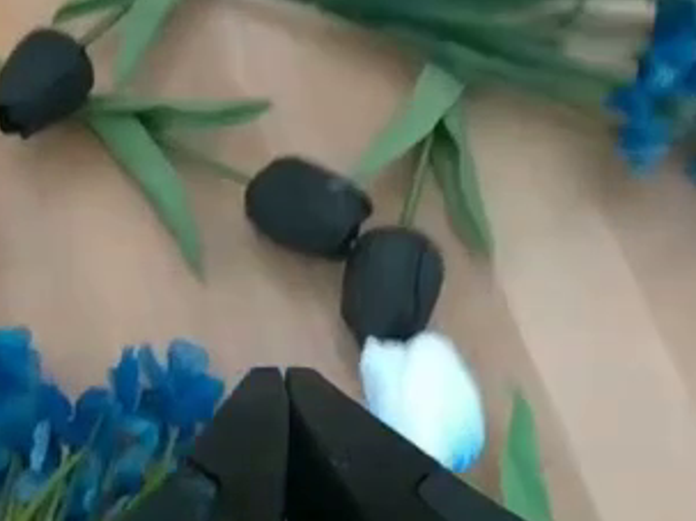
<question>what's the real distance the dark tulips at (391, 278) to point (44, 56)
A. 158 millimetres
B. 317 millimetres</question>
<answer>A. 158 millimetres</answer>
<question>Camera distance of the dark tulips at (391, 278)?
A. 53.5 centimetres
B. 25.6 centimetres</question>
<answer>B. 25.6 centimetres</answer>
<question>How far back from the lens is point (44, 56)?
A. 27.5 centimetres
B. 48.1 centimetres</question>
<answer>A. 27.5 centimetres</answer>
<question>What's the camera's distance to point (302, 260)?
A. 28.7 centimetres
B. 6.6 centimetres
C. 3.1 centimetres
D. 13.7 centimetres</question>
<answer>A. 28.7 centimetres</answer>
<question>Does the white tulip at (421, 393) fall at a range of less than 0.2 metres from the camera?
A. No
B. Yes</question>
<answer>A. No</answer>
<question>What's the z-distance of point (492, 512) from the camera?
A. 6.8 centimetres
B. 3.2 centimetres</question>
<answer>A. 6.8 centimetres</answer>
